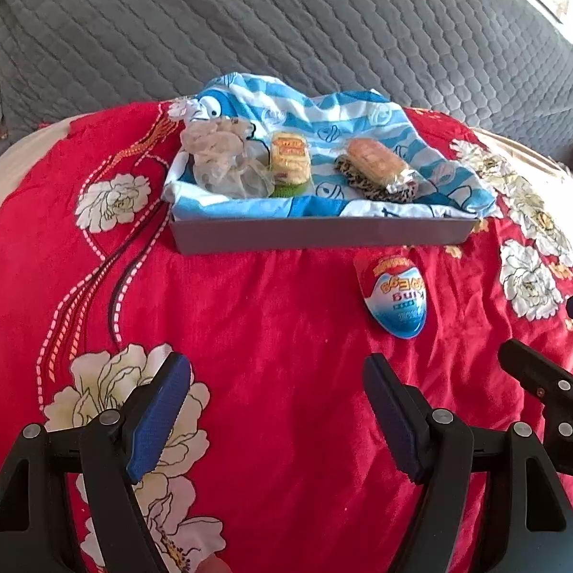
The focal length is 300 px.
Prompt: Am I right that the yellow wrapped snack at column 290, row 159 is wider than 0.6 in? Answer yes or no.
Response: yes

Prompt: the blue-striped cartoon cloth at column 332, row 133 or the wrapped bun at column 375, row 159 nearer to camera
Response: the wrapped bun

